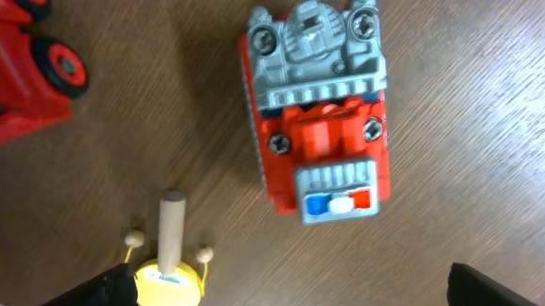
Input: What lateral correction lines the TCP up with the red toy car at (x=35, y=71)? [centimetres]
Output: left: 12.1 centimetres
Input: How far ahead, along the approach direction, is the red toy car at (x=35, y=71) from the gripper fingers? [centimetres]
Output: around 8.1 centimetres
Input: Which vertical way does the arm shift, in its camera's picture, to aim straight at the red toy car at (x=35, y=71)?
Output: up
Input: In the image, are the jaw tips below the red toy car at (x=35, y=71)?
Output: yes
